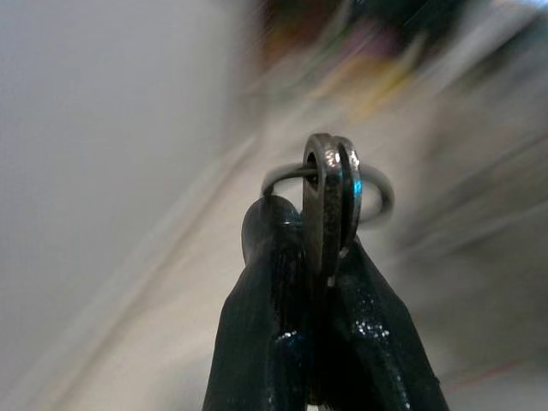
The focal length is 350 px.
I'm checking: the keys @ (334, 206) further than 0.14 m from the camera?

nope

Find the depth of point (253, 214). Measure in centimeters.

9.5 cm

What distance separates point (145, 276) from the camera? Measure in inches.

31.7 in

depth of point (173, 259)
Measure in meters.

0.894 m

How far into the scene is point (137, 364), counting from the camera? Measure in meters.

0.760 m

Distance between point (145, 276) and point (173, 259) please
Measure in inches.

4.0 in

